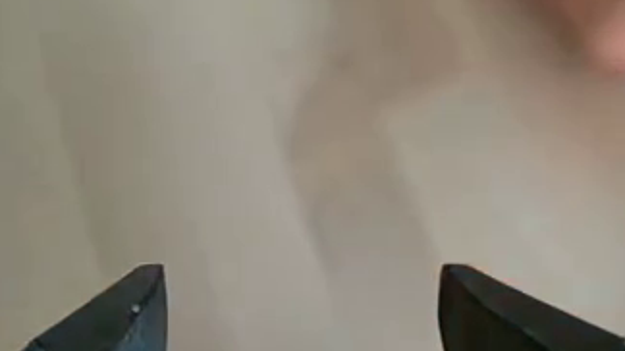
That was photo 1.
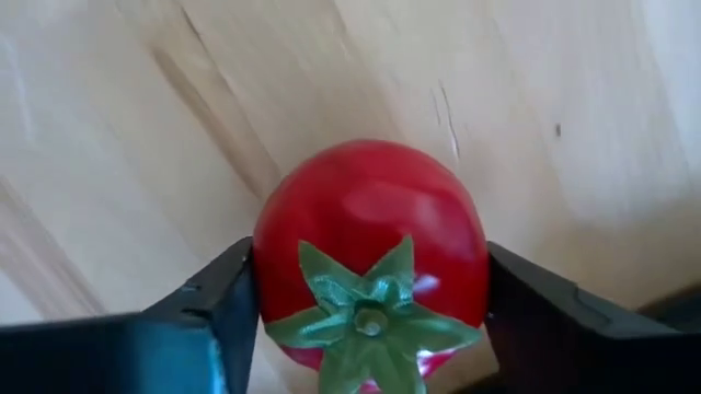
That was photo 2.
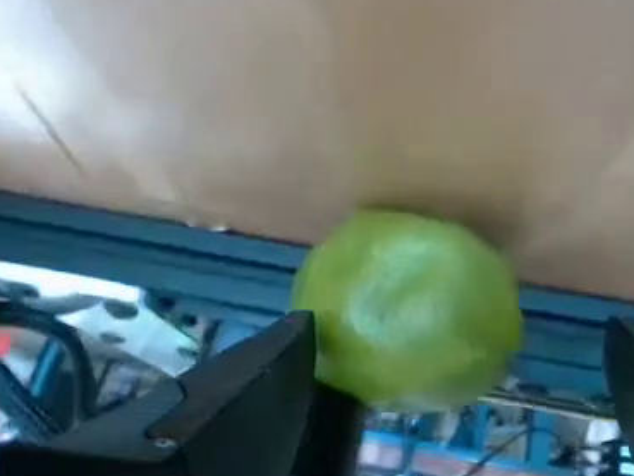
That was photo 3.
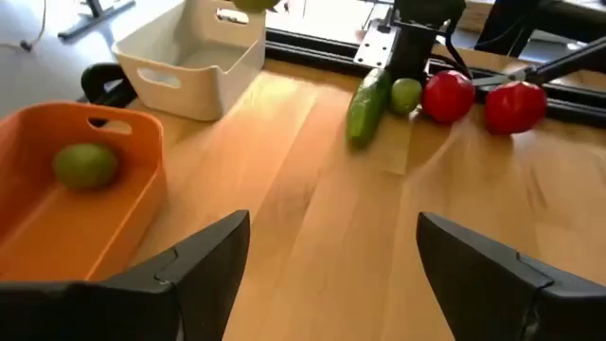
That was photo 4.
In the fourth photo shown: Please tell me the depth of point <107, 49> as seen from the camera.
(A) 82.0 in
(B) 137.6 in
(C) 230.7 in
A
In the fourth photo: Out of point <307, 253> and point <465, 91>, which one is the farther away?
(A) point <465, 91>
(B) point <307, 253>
A
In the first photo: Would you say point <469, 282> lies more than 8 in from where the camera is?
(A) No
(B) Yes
A
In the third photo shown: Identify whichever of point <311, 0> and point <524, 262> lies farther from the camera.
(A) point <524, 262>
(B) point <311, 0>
A
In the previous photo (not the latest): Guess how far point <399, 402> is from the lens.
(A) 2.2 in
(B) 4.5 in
B
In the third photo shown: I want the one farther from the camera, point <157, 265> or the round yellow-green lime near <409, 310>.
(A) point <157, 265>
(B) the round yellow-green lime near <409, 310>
A
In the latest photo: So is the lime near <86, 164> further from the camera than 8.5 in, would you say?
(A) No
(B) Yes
B
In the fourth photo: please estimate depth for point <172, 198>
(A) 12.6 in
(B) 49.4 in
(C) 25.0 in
A
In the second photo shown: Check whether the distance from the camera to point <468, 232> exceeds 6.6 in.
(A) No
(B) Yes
A
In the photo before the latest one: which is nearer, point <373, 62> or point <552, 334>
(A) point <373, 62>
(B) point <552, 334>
A
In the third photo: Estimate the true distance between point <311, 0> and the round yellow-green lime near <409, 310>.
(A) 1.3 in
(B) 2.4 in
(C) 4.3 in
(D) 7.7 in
B
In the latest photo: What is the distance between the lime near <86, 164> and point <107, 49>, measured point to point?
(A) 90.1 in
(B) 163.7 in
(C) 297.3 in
A
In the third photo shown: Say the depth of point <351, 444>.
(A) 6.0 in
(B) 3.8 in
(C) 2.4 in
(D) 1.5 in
A
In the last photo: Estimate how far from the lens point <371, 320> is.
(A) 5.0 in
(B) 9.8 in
B
